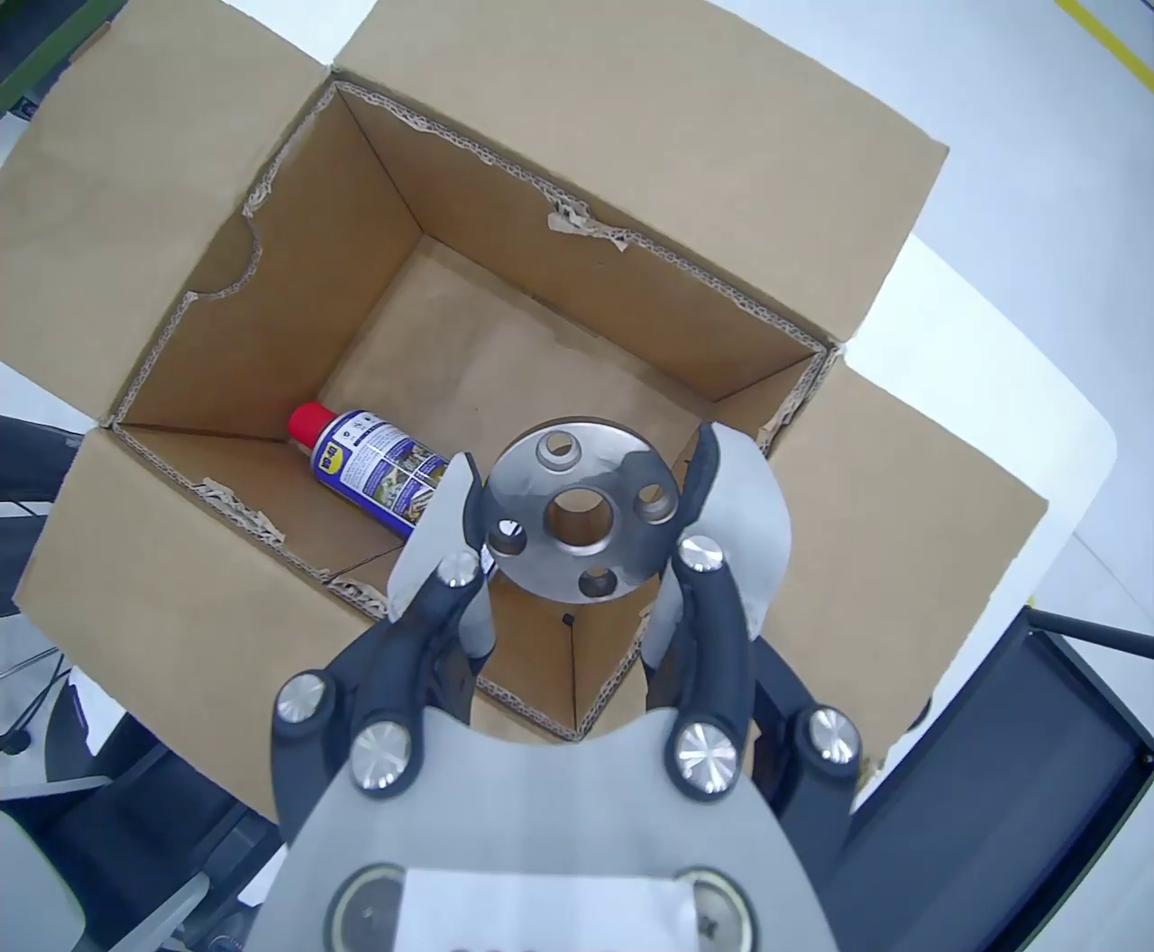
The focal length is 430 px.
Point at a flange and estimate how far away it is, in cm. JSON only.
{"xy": [618, 463], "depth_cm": 10.6}
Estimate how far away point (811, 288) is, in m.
0.199
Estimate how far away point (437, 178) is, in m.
0.261
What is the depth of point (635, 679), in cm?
20.4
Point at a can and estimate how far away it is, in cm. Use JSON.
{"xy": [377, 460], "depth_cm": 30.0}
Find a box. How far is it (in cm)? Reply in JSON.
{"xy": [630, 134], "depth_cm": 20.4}
